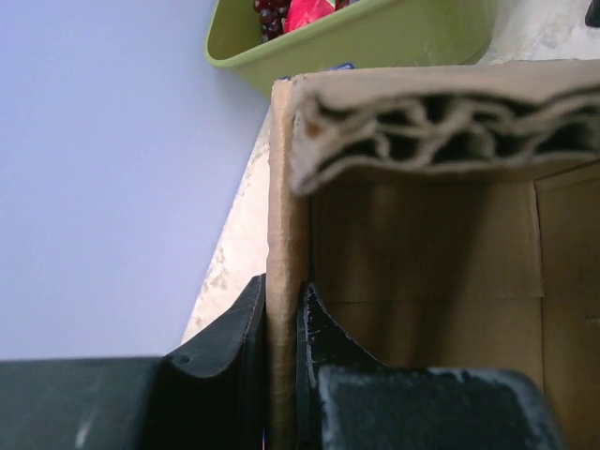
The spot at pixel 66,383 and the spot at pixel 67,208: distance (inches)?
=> Straight-line distance, the spot at pixel 66,383 to the spot at pixel 67,208: 19.5 inches.
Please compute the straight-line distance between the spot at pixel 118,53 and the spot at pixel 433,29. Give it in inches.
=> Going straight from the spot at pixel 118,53 to the spot at pixel 433,29 covers 15.3 inches.
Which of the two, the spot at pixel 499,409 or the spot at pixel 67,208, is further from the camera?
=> Seen from the camera, of the spot at pixel 499,409 and the spot at pixel 67,208 the further one is the spot at pixel 67,208.
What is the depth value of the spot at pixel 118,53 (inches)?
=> From where the picture was taken, the spot at pixel 118,53 is about 18.3 inches away.
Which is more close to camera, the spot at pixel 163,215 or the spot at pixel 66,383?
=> Between the spot at pixel 163,215 and the spot at pixel 66,383, the one more in the foreground is the spot at pixel 66,383.
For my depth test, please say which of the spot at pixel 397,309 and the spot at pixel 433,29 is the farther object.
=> Between the spot at pixel 433,29 and the spot at pixel 397,309, the one that lies farther from the camera is the spot at pixel 433,29.
